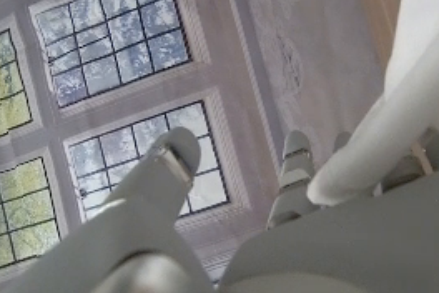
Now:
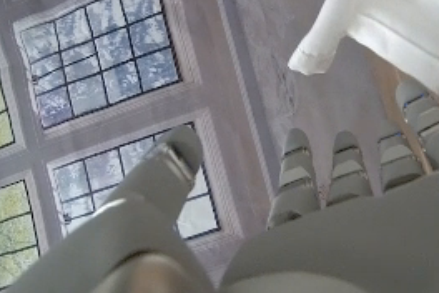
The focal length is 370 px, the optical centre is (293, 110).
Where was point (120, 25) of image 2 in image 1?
[132, 8]
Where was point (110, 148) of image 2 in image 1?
[123, 126]
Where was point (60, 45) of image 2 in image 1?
[75, 27]
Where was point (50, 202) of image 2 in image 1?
[67, 177]
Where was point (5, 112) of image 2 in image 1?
[23, 92]
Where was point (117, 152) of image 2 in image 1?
[130, 129]
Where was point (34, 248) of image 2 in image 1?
[51, 222]
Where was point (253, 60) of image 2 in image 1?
[260, 40]
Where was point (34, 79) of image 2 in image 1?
[49, 60]
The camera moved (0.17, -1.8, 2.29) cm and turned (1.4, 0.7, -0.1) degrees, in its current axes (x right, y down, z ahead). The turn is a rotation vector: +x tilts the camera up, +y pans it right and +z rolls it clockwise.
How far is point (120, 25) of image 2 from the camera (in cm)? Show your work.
Same point in image 1: (132, 8)
Lens distortion: small, but non-square pixels can throw off triangulation
Depth by eye ≈ 60.9 cm
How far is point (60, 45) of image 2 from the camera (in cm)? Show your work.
Same point in image 1: (75, 27)
Lens distortion: small, but non-square pixels can throw off triangulation
Depth by eye ≈ 62.6 cm
